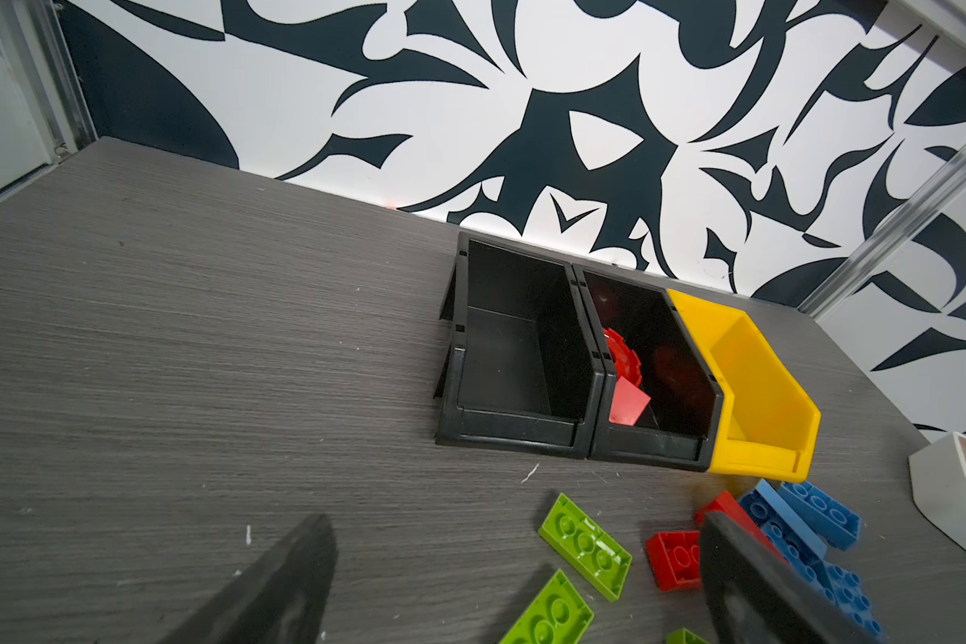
What depth does the camera see the black bin near (518, 387) at, in cm? A rough figure will do. Format: JSON -> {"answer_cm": 36}
How wide does the green lego near (571, 531) measure, in cm? A rough figure will do. Format: JSON -> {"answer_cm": 3}
Farther one, the studs-up blue brick near (822, 511) or the green lego near (571, 531)? Format: JSON -> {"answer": "studs-up blue brick"}
Can you estimate how long the black bin near (518, 387) is, in cm? A rough figure will do. Format: JSON -> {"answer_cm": 19}
